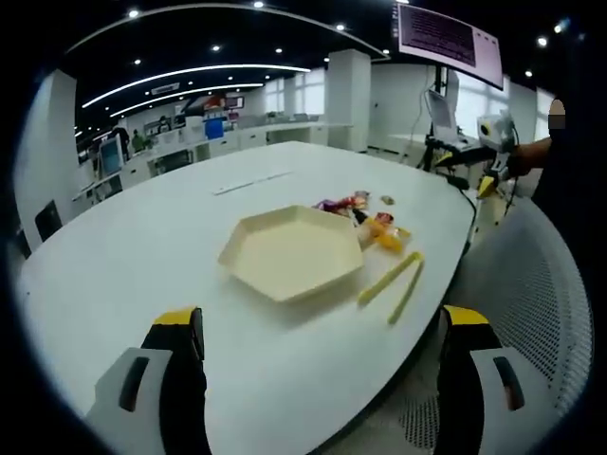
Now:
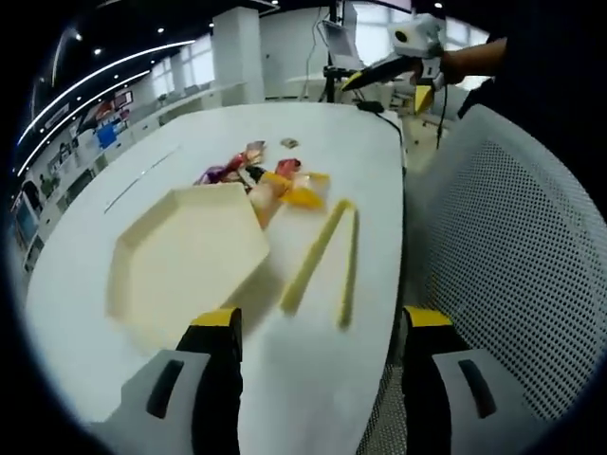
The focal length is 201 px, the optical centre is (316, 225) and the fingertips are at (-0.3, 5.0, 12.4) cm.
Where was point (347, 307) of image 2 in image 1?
[397, 314]
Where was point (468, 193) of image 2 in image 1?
[502, 273]
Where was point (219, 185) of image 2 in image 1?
[333, 215]
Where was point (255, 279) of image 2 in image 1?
[345, 280]
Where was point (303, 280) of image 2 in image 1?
[376, 291]
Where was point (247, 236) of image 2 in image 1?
[346, 253]
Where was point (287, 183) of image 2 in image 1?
[382, 229]
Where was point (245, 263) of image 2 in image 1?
[340, 269]
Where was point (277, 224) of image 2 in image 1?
[368, 253]
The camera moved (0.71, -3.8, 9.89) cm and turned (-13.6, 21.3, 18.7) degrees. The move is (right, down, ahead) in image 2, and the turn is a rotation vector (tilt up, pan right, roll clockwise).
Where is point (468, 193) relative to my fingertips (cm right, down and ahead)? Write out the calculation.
Match in image 1: (502, 273)
Lens distortion: too large to triangulate
Depth by eye ~ 16.4 cm
Right of the camera ~ 15.8 cm
Down from the camera ~ -3.3 cm
Offset = (right, down, depth) - fingertips = (15.8, -3.3, 16.4) - (-0.3, 5.0, 12.4) = (16.1, -8.3, 4.0) cm
Would the fingertips close on that exact spot? no
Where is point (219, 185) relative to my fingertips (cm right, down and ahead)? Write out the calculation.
Match in image 1: (333, 215)
Lens distortion: too large to triangulate
Depth by eye ~ 22.5 cm
Right of the camera ~ -12.1 cm
Down from the camera ~ -5.0 cm
Offset = (right, down, depth) - fingertips = (-12.1, -5.0, 22.5) - (-0.3, 5.0, 12.4) = (-11.8, -10.0, 10.1) cm
Would the fingertips close on that exact spot? no
